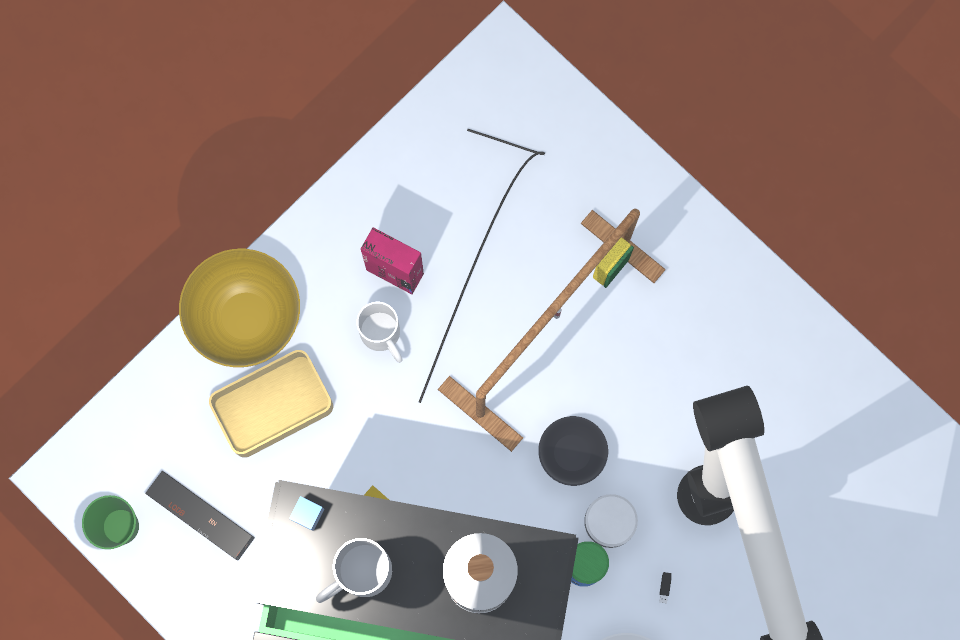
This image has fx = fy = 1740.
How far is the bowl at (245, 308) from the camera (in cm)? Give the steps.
True size ≈ 19.6 cm
Opposite edges: (179, 308), (299, 308)
Apparent size = 299 - 179 = 120 px
Depth = focal length · true size / apparent size = 1740 · 19.6 / 120 = 284.2 cm
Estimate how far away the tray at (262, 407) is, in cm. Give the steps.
True size ≈ 17.9 cm
Opposite edges: (222, 429), (319, 378)
Apparent size = √((319 - 222)² + (429 - 378)²) = 110 px
Depth = focal length · true size / apparent size = 1740 · 17.9 / 110 = 283.1 cm
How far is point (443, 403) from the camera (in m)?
2.89
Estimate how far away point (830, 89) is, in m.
3.68
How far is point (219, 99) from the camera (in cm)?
367.1
